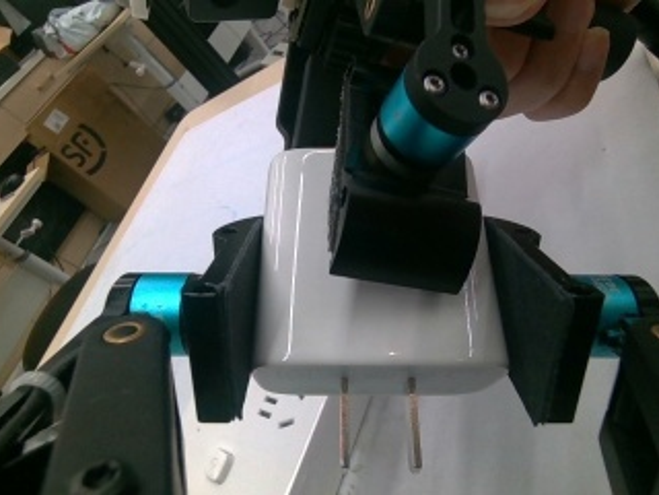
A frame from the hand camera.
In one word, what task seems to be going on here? Grasping
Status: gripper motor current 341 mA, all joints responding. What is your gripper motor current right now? My gripper motor current is 341 mA.
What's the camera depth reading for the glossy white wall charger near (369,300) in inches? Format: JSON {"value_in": 3.2}
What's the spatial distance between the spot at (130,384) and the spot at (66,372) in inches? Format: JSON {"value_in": 0.9}
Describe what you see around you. A white plug with two metal prongs is held between black gripper fingers with teal joints, above a pale surface. Part of a person's hand shows at the top right. In the background on the left are a cardboard box and some wooden furniture.
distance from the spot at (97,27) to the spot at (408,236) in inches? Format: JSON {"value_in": 99.2}
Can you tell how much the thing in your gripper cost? No, I can't tell its price.
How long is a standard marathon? About 42.2 kilometres
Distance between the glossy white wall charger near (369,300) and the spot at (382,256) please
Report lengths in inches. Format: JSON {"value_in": 0.4}
